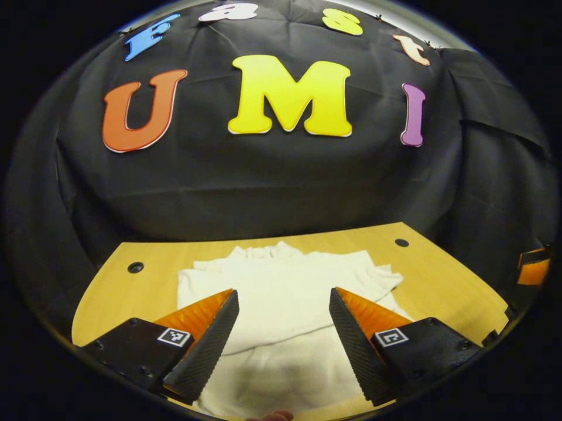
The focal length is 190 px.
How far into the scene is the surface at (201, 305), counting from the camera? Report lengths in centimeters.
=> Approximately 10.8 cm
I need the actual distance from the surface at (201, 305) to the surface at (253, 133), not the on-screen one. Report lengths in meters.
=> Approximately 0.463 m
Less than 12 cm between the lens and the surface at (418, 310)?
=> No
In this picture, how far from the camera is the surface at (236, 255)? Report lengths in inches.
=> Approximately 19.0 in
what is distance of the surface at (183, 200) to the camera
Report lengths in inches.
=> Approximately 19.1 in
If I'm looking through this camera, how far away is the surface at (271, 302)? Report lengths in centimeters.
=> Approximately 32.7 cm
